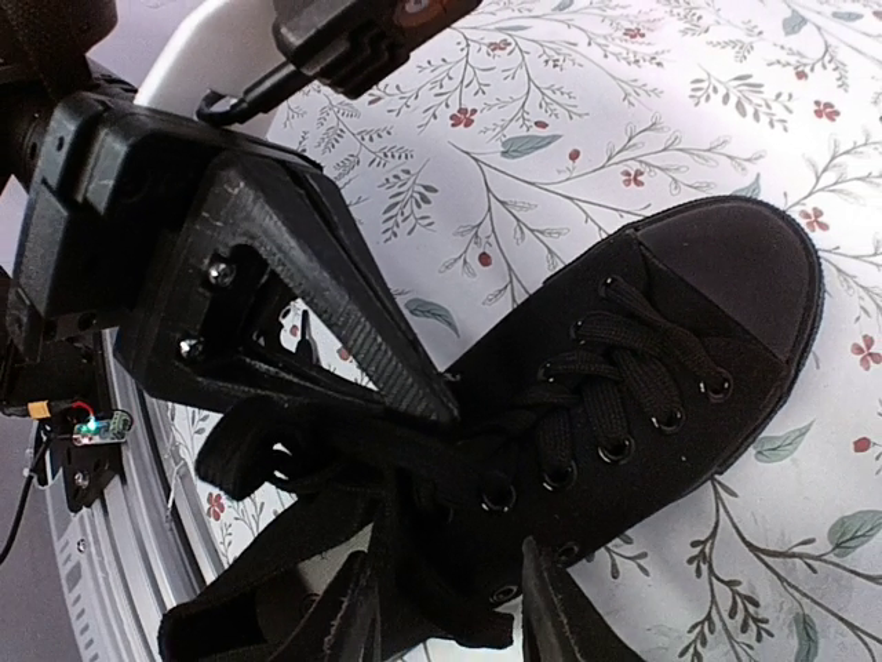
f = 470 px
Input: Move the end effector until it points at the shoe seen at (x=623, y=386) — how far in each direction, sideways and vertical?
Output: right: 4.7 centimeters, up: 2.3 centimeters
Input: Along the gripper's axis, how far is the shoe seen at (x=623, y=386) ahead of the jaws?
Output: 3.8 centimeters
